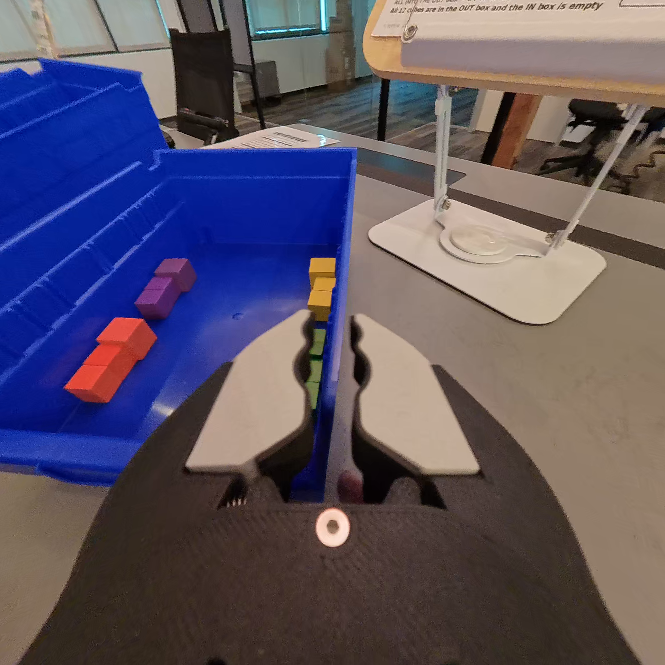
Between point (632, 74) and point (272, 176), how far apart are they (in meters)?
0.272

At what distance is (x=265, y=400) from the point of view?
0.080 m

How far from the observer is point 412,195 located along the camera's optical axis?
0.437 metres

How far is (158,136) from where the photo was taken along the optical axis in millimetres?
379

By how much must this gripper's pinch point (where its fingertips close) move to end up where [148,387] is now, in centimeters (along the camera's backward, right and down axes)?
(-7.3, -14.5, 5.1)

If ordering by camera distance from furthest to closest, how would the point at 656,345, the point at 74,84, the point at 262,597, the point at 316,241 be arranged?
the point at 74,84 > the point at 316,241 > the point at 656,345 > the point at 262,597

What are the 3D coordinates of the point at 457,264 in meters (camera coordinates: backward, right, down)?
(-0.308, 0.138, -0.075)

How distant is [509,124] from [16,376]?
2940mm

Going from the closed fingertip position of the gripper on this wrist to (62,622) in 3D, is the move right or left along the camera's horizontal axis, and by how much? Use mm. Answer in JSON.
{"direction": "left", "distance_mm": 42}

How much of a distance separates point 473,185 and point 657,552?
0.472 m

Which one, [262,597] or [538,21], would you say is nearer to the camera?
[262,597]

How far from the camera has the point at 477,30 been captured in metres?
0.193

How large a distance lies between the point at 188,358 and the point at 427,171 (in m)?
0.501

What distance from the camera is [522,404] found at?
0.200m

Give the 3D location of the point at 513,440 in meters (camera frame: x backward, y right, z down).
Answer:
(-0.070, 0.046, 0.027)

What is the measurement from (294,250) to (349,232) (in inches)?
6.67

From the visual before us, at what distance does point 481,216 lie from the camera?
375 millimetres

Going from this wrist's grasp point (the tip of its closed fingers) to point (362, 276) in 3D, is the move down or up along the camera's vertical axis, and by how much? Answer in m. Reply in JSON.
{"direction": "up", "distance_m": 0.053}

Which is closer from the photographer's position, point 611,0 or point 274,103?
point 611,0

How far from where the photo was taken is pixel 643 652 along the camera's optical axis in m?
0.121

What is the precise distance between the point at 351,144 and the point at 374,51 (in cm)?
38.9

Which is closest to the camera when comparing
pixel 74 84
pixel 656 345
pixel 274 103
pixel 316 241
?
pixel 656 345

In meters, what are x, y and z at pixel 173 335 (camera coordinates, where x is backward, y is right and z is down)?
(-0.253, -0.145, 0.003)

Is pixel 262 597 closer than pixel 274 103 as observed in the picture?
Yes

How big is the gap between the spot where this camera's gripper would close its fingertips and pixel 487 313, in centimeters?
18.7

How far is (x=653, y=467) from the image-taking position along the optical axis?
0.556 ft

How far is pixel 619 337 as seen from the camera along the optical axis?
23.7 centimetres
